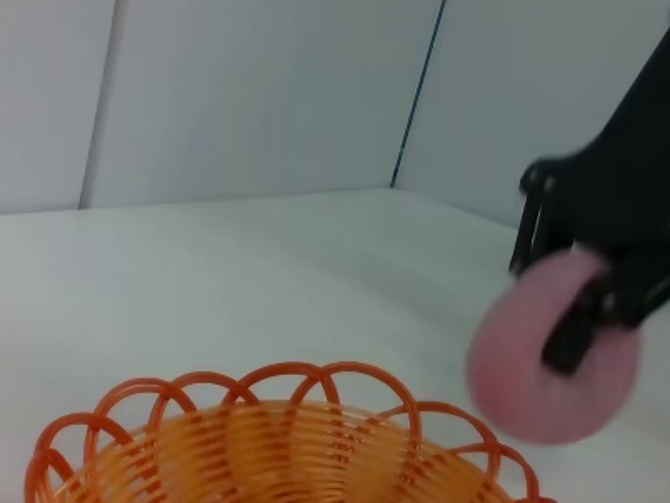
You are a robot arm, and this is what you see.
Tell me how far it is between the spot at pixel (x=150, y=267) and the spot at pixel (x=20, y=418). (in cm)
19.2
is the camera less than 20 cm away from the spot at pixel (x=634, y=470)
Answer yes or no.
No
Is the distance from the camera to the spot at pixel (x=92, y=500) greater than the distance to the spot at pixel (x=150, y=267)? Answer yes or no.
No
